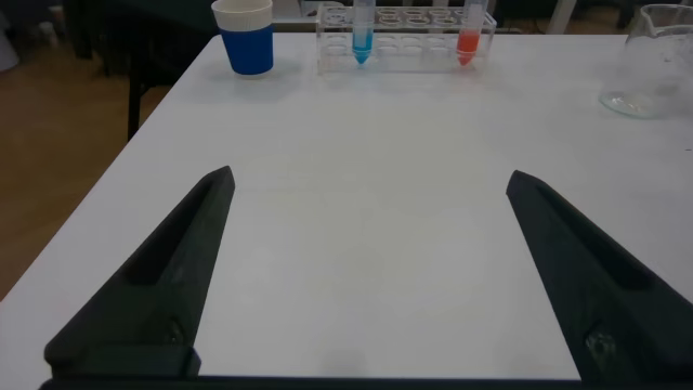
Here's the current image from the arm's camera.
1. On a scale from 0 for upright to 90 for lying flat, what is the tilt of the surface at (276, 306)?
90 deg.
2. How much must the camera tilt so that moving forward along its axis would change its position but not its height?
44 deg.
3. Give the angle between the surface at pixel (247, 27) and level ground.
85 deg.
